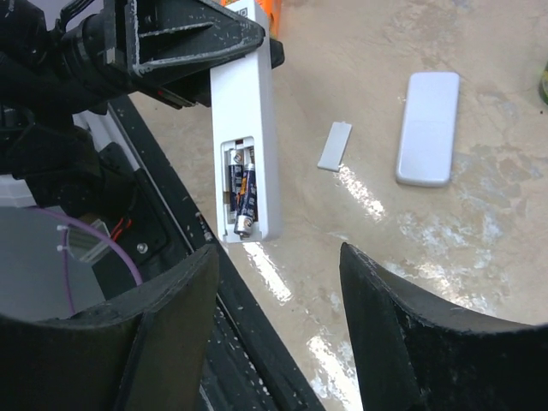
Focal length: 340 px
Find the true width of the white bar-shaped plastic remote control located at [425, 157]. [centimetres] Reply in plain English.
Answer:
5.2 cm or so.
